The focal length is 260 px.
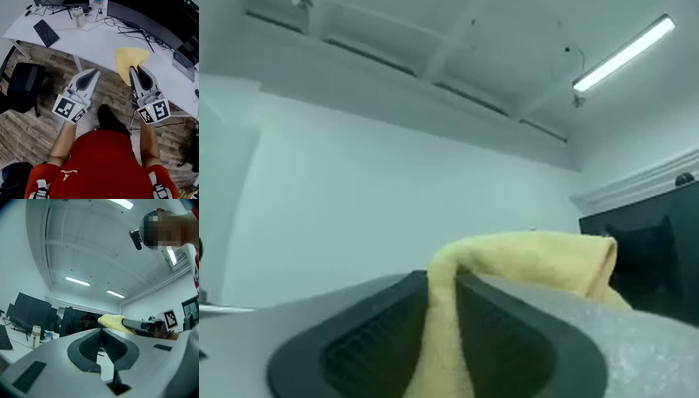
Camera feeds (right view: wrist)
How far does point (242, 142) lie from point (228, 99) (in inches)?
16.29

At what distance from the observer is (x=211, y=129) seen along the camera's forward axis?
5.335ft

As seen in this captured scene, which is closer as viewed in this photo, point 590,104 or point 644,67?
point 644,67

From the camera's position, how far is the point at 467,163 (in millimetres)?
3023

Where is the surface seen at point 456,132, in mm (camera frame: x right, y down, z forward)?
(103, -856, 3239)

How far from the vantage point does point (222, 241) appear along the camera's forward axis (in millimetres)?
1666

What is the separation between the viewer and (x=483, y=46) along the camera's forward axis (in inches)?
108.75

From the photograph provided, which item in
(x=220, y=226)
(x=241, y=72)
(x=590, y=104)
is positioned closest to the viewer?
(x=220, y=226)

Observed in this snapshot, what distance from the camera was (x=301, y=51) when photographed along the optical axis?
2.510 meters

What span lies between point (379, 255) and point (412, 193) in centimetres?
68.3

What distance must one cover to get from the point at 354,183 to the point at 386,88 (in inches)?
54.64

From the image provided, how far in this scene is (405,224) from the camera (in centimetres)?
247.0

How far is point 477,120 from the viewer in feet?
11.444

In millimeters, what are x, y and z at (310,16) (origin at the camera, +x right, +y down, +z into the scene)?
(-1569, -1994, 2204)

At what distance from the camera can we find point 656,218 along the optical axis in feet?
1.494

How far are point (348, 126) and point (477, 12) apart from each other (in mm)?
1786

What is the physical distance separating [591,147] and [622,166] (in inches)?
25.53

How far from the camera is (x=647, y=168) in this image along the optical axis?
2.797m

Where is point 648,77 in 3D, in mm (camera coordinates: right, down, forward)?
(2800, -1549, 2801)

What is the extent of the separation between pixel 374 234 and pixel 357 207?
29.3 cm

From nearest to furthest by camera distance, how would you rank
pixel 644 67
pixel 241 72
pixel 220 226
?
pixel 220 226
pixel 241 72
pixel 644 67

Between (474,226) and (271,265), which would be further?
(474,226)

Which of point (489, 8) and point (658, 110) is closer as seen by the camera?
point (489, 8)
